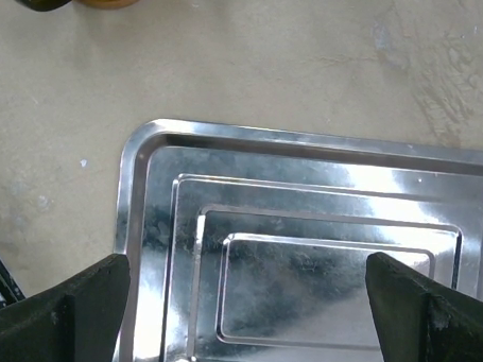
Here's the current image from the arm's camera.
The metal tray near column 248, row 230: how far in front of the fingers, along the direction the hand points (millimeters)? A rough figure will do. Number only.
122

